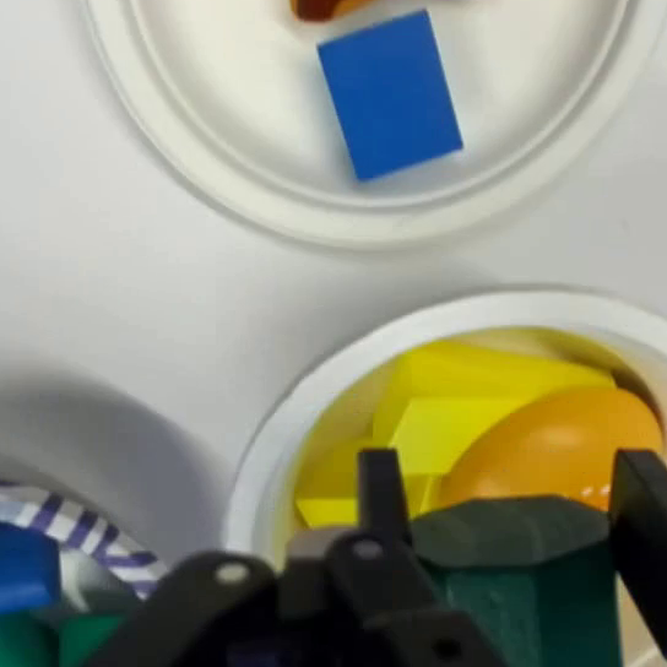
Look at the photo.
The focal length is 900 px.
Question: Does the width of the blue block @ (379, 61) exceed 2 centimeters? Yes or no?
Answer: Yes.

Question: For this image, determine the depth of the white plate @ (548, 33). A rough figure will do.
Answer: Roughly 25 centimeters.

